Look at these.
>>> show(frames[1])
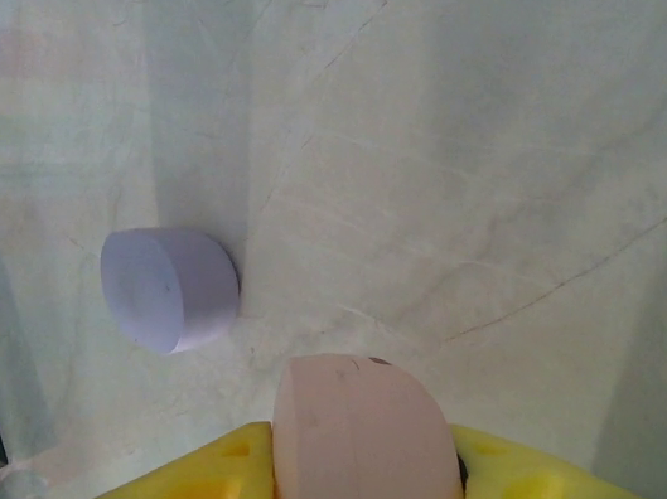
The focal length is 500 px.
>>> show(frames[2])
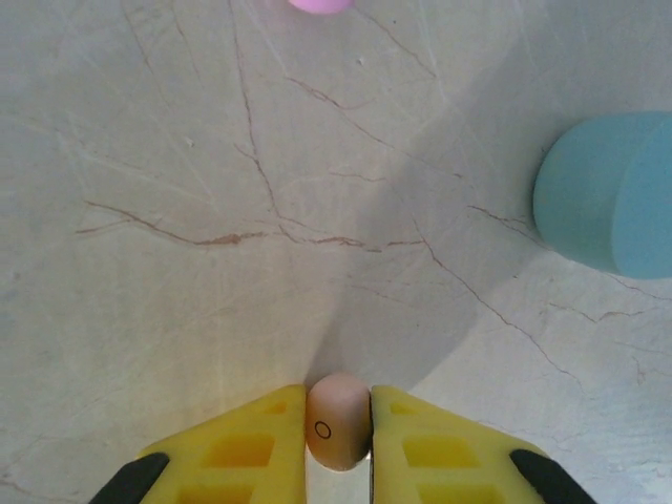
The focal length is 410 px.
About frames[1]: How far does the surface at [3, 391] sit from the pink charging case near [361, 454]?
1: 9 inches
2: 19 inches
2
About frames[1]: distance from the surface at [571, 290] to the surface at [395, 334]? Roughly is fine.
2 inches
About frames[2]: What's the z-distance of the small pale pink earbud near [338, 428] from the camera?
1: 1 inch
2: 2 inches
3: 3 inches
3
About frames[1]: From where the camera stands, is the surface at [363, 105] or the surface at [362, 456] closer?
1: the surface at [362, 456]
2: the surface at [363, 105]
1
